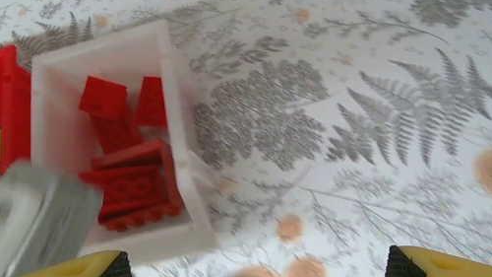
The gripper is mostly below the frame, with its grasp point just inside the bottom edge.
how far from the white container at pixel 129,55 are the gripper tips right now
Estimated at 27.4 cm.
